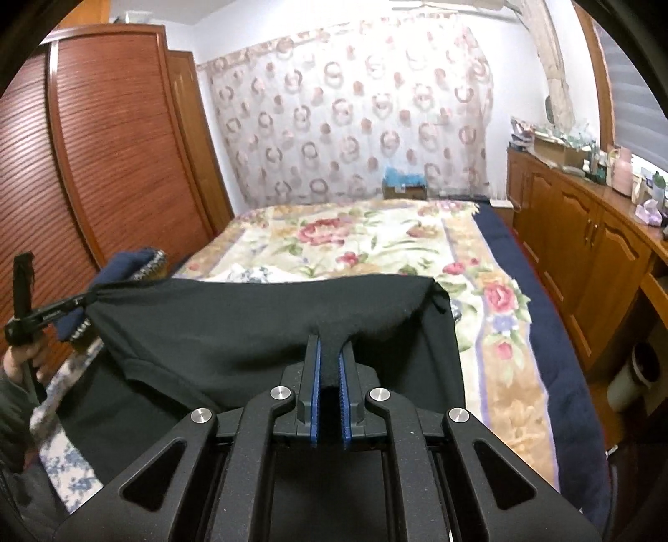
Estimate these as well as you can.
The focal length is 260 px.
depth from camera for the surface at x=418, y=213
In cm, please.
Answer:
117.2 cm.
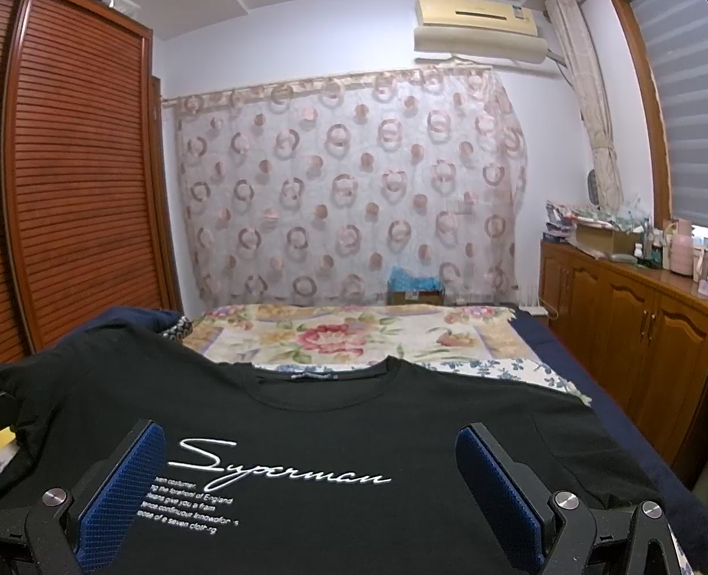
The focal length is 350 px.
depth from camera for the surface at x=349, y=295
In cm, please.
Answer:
226.7 cm.
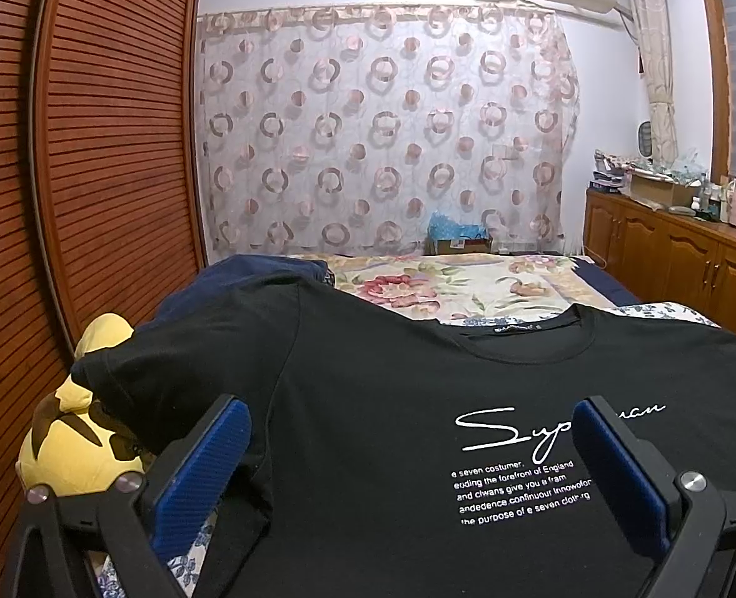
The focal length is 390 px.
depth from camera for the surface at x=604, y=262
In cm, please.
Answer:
198.6 cm.
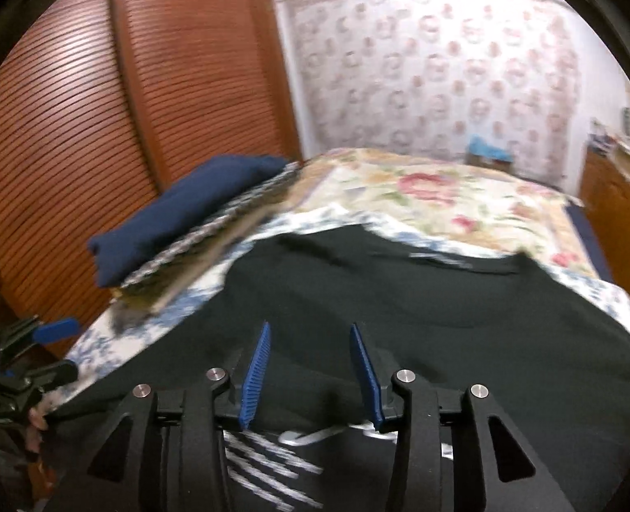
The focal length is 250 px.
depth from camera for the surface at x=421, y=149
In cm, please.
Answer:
172.9 cm.
